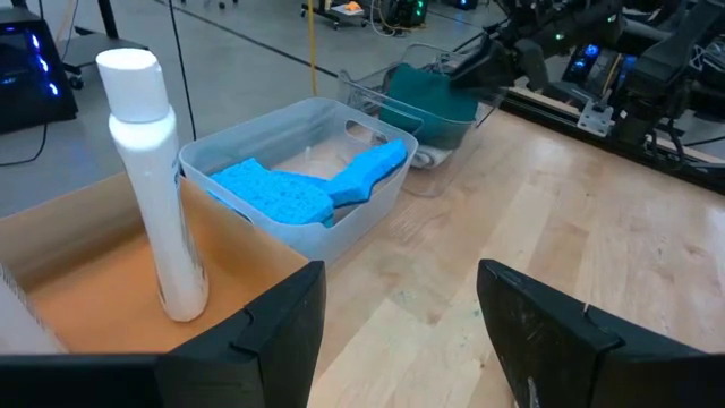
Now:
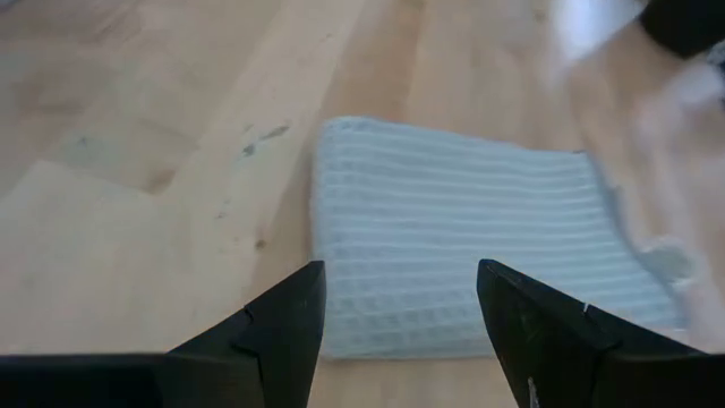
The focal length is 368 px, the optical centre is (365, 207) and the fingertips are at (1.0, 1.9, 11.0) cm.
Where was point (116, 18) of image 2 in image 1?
[413, 233]
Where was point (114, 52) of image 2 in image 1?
[413, 250]
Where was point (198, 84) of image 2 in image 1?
[450, 271]
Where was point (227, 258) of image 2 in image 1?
[465, 369]
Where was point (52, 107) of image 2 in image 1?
[388, 275]
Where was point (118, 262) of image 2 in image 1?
[417, 357]
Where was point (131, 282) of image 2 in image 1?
[422, 369]
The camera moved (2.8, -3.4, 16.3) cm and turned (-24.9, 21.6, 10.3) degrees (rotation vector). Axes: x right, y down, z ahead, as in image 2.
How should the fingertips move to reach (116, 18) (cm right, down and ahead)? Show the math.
Same point in image 1: (413, 233)
Lens distortion: small
Without the rotation = (413, 233) rotated by (24.9, -21.6, -10.3) degrees = (257, 68)
Parallax in x = 257 - 116 = 141 px
Pixels from centre = 257 - 365 = -108 px
Depth = (focal length * move right - pixels from centre * move ahead) / parallax = (368 * 2.8 - (-108) * 16.3) / 141 = (1030.4 - (-1760.4)) / 141 = 2790.8 / 141 = 19.8 cm
Right of the camera ≈ -13.6 cm
Down from the camera ≈ -10.3 cm
From the fingertips = (right, down, depth) - fingertips = (-13.6, -10.3, 19.8) - (1.0, 1.9, 11.0) = (-14.6, -12.2, 8.8) cm
If I closed now, would that point be between the fingertips? no
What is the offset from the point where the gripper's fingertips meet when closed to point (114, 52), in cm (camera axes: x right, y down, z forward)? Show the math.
Same point in image 1: (413, 250)
Lens distortion: small
Without the rotation = (413, 250) rotated by (24.9, -21.6, -10.3) degrees = (261, 87)
Parallax in x = 261 - 114 = 147 px
Pixels from centre = 261 - 365 = -104 px
Depth = (focal length * move right - pixels from centre * move ahead) / parallax = (368 * 2.8 - (-104) * 16.3) / 147 = (1030.4 - (-1695.2)) / 147 = 2725.6 / 147 = 18.5 cm
Right of the camera = (x - centre x) * depth / focal length = (114 - 365) * 18.5 / 368 = -12.6 cm
Down from the camera = (y - centre y) * depth / focal length = (52 - 207) * 18.5 / 368 = -7.8 cm
From the fingertips = (right, down, depth) - fingertips = (-12.6, -7.8, 18.5) - (1.0, 1.9, 11.0) = (-13.6, -9.7, 7.5) cm
If I closed now, would that point be between the fingertips? no
